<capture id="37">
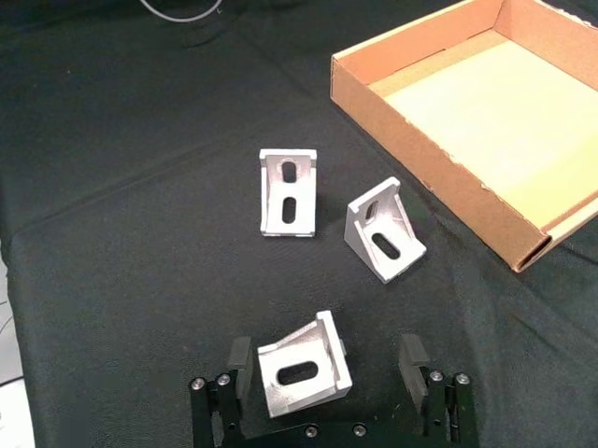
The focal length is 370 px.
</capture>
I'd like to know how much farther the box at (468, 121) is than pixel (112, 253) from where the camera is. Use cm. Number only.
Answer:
5.6
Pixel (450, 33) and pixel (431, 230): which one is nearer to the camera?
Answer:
pixel (431, 230)
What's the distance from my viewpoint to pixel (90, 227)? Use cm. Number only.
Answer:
25.2
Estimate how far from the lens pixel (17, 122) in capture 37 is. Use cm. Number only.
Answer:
30.9
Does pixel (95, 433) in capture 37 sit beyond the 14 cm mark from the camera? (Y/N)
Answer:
Y
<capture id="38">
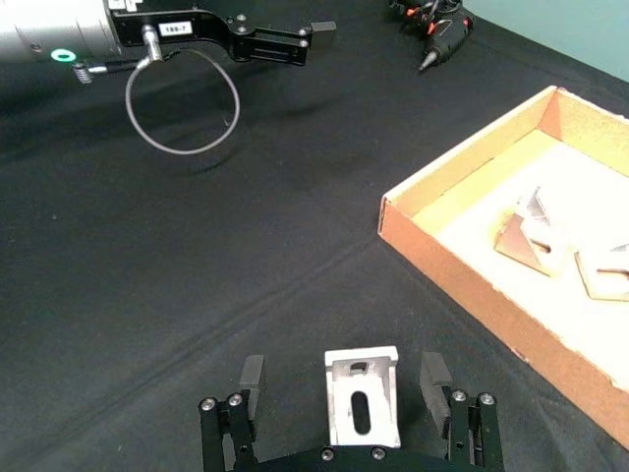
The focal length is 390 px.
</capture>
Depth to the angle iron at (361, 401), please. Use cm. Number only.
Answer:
20.8
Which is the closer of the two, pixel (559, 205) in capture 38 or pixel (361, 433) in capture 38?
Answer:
pixel (361, 433) in capture 38
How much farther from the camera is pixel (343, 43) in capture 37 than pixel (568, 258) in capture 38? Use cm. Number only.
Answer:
9.5
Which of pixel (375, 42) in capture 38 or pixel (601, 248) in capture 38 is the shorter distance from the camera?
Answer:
pixel (601, 248) in capture 38
